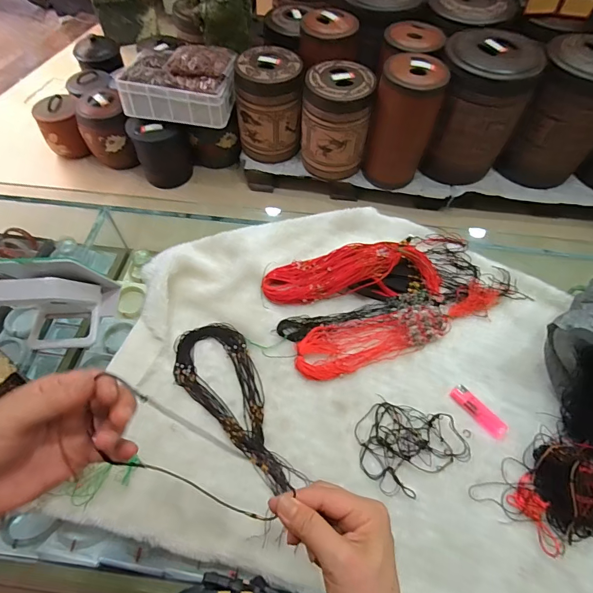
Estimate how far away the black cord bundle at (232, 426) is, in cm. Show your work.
Endpoints: (200, 327), (276, 495)
Real span ≈ 25.1 cm
Span in the image = √((276 − 200)² + (495 − 327)²) = 184 px
Focal length ≈ 390 px
Distance from the camera = focal length × real span ÷ span in the image = 390 × 25.1 ÷ 184 = 53.2 cm
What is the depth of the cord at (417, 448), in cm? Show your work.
Endpoints: (359, 449), (470, 449)
Real span ≈ 14.2 cm
Span in the image = 470 − 359 = 111 px
Distance from the camera = focal length × real span ÷ span in the image = 390 × 14.2 ÷ 111 = 49.9 cm
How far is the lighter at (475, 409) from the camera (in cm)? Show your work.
Endpoints: (452, 388), (504, 436)
Real span ≈ 9.7 cm
Span in the image = √((504 − 452)² + (436 − 388)²) = 71 px
Distance from the camera = focal length × real span ÷ span in the image = 390 × 9.7 ÷ 71 = 53.3 cm
